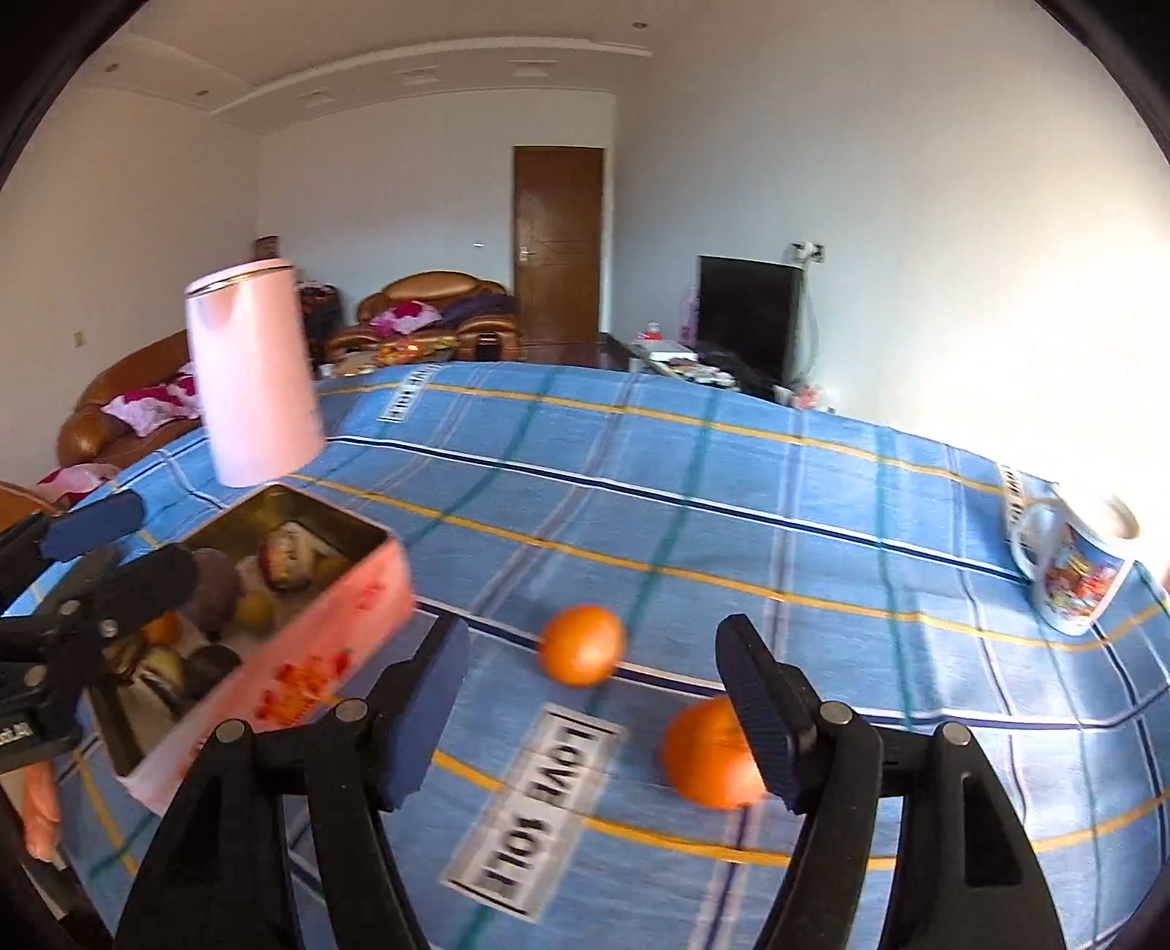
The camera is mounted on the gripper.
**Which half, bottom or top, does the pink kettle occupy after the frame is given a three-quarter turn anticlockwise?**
Top

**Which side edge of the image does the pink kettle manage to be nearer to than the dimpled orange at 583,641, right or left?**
Left

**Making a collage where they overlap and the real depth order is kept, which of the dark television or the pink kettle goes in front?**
The pink kettle

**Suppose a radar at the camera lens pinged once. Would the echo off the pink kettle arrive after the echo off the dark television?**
No

